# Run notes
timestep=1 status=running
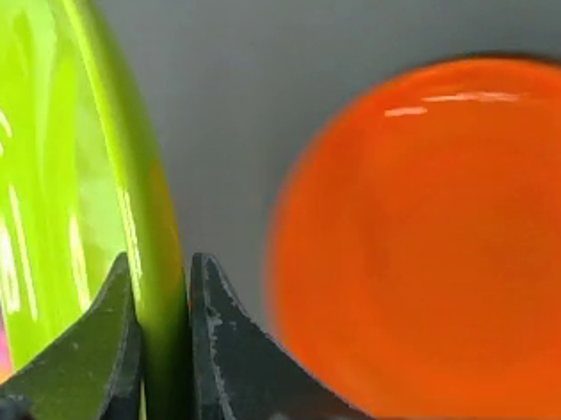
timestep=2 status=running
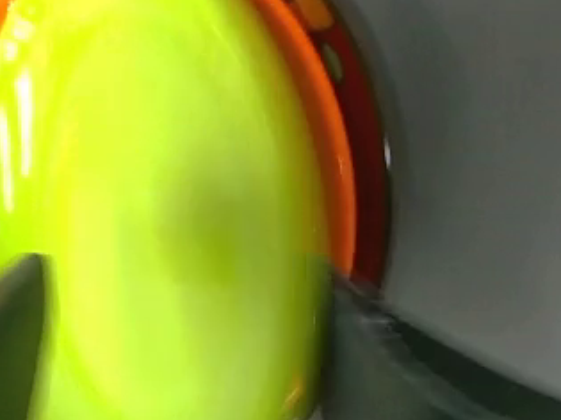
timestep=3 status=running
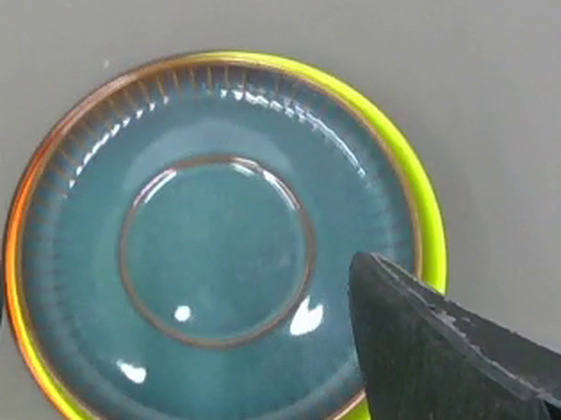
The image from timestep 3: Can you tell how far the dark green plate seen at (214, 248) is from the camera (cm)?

~24.7 centimetres

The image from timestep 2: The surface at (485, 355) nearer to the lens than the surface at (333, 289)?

no

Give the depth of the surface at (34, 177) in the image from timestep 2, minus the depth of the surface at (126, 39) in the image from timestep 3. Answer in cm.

-12.0 centimetres

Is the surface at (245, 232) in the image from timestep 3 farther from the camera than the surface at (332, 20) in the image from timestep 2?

yes

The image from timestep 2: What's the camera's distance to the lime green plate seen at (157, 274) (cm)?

~15.7 centimetres

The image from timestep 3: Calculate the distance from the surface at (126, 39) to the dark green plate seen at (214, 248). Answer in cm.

~10.9 centimetres

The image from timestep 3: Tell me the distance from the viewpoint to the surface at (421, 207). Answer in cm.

~24.5 centimetres

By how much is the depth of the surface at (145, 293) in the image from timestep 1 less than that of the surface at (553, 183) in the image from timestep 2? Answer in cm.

5.5 centimetres

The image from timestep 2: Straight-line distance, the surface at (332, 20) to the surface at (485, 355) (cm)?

~8.6 centimetres

